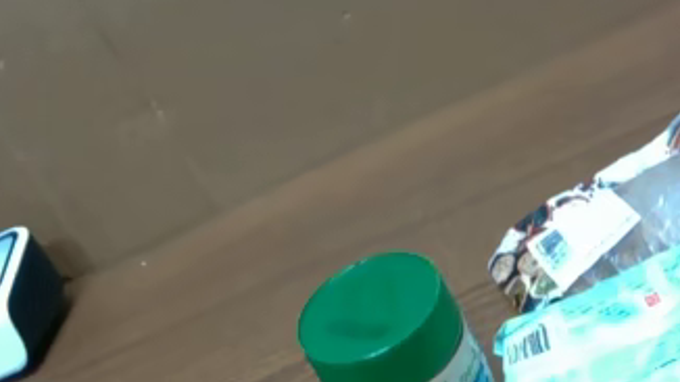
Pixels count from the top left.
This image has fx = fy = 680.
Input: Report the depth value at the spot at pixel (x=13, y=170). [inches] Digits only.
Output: 25.2
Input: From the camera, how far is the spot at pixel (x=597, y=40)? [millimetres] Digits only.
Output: 599
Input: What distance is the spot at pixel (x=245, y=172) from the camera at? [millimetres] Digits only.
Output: 651
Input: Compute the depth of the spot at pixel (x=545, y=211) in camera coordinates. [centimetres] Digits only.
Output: 37.3
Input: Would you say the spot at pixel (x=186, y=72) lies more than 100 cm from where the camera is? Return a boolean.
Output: false
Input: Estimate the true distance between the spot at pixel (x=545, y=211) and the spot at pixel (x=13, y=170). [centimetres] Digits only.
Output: 50.7
